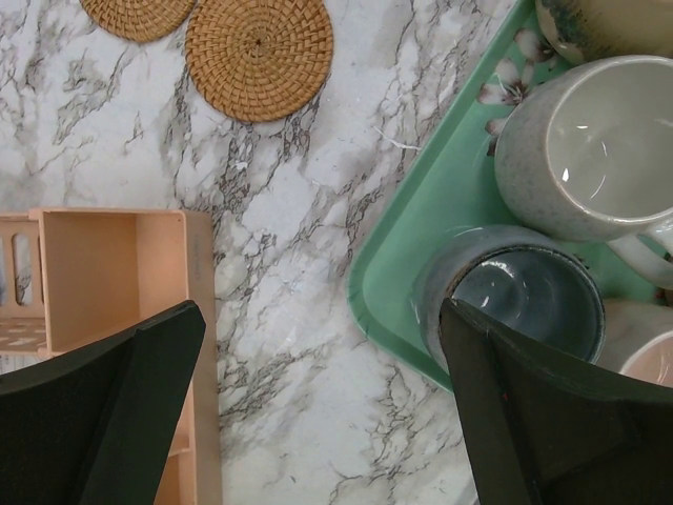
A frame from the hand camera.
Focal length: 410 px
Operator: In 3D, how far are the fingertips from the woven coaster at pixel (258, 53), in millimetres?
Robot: 223 mm away.
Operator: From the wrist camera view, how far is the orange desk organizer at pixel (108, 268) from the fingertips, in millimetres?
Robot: It's 203 mm.
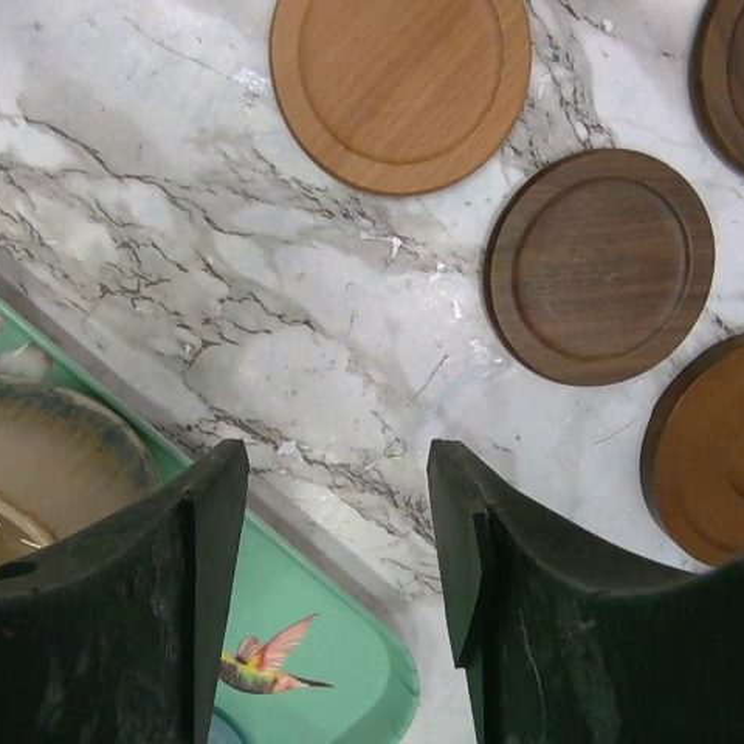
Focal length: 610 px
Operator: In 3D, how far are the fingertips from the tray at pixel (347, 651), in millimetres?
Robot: 161 mm away.
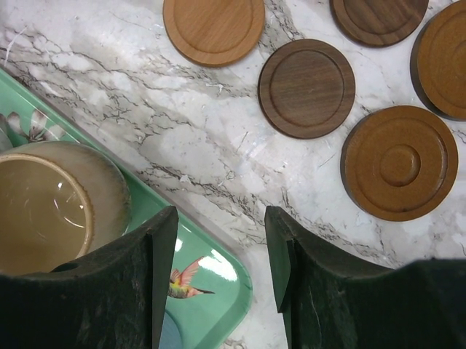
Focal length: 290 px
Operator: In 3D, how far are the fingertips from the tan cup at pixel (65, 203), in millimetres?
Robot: 175 mm away.
